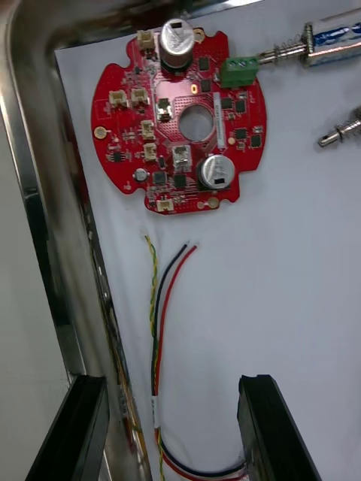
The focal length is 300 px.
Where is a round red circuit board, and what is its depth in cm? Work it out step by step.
Pixel: (169, 135)
Edges: (91, 126), (265, 106)
Apparent span = √((265 − 91)² + (126 − 106)²) = 175 px
Physical span ≈ 9.0 cm
Distance from the camera = focal length × physical span / apparent span = 300 × 9.0 / 175 = 15.4 cm
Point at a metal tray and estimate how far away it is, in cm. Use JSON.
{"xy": [37, 225], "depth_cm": 14.9}
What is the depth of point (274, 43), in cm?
14.9
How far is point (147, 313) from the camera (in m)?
0.181
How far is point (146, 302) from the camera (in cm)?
18.0
